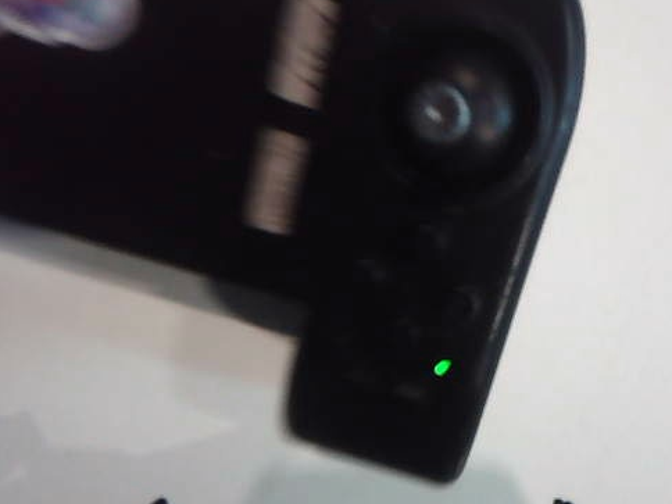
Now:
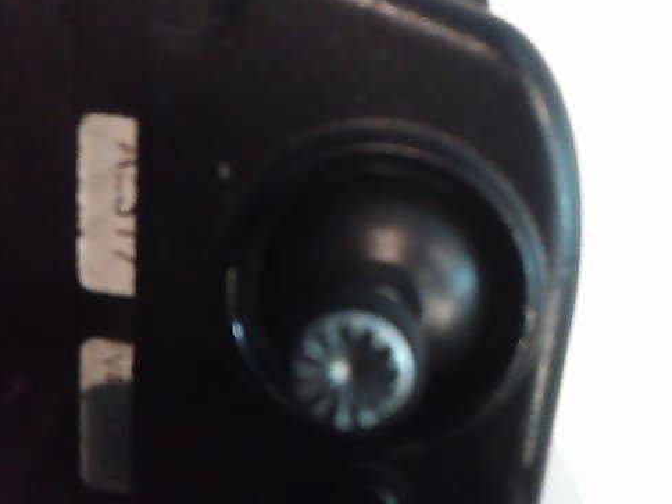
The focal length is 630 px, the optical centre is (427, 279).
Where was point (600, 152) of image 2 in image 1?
[662, 52]
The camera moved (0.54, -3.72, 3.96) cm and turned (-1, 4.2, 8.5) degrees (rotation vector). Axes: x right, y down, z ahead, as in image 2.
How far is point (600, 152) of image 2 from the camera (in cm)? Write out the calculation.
Same point in image 1: (662, 52)
Lens distortion: small
Corrected for the turn = (662, 52) rotated by (1, -4.2, -8.5) degrees = (576, 16)
Shift in y = 16 - 152 = -136 px
Pixels from centre = 16 - 279 = -263 px
Depth = (focal length * move down - pixels from centre * move ahead) / shift = (630 * (-3.72) - (-263) * 3.96) / (-136) = (-2343.6 - (-1041.48)) / (-136) = -1302.12 / (-136) = 9.6 cm
